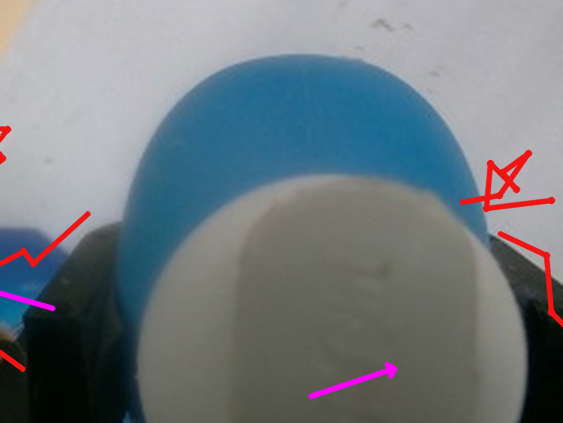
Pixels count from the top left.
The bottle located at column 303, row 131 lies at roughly 8 cm from the camera.
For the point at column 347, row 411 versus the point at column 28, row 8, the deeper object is the point at column 28, row 8.
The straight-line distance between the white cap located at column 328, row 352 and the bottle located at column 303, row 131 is 3 cm.
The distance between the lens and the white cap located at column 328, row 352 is 6 cm.
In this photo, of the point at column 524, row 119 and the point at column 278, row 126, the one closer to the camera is the point at column 278, row 126.
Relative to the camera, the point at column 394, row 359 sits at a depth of 7 cm.
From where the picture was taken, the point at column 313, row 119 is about 8 cm away.
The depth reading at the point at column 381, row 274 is 7 cm.
